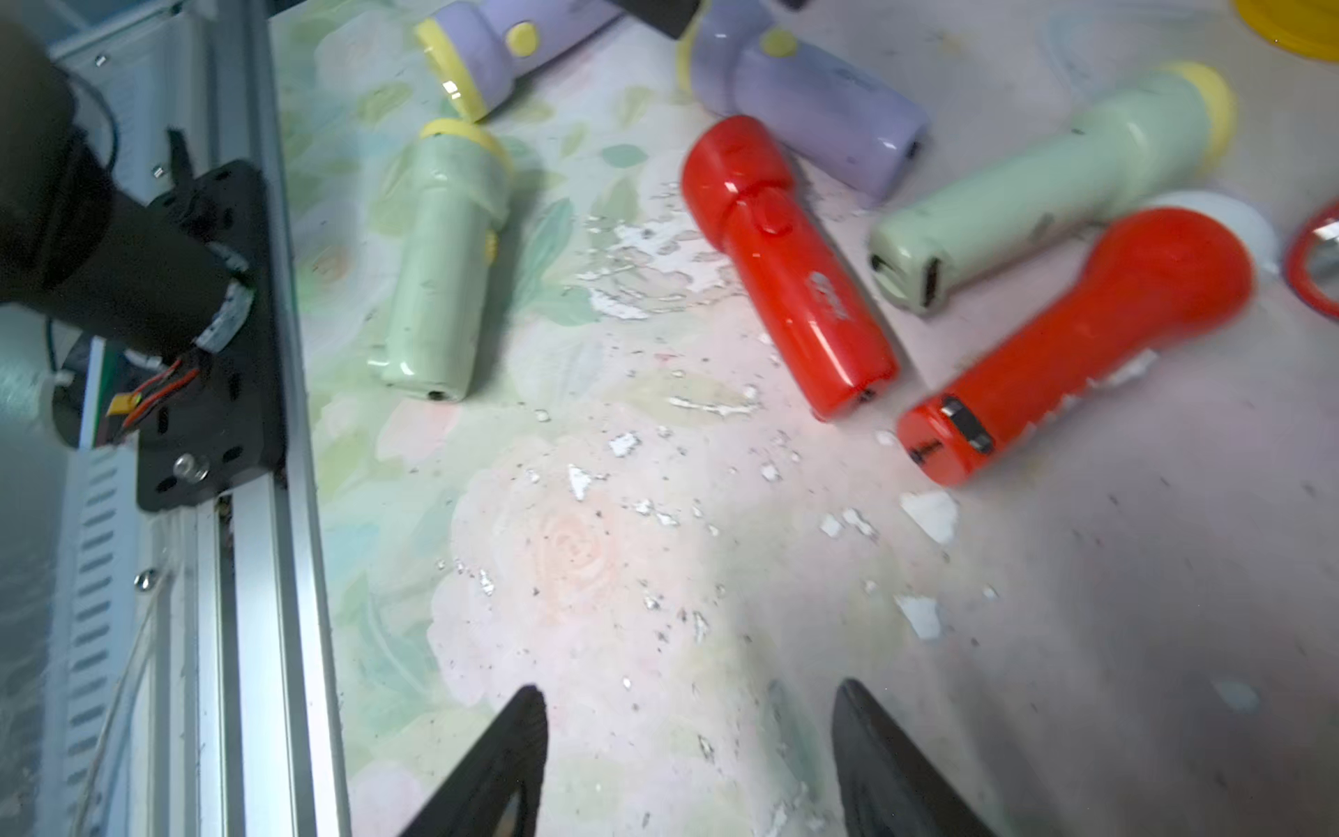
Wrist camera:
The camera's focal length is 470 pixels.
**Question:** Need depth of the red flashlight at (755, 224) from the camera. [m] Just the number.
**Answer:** 0.18

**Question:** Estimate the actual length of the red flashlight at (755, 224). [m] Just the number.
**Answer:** 0.12

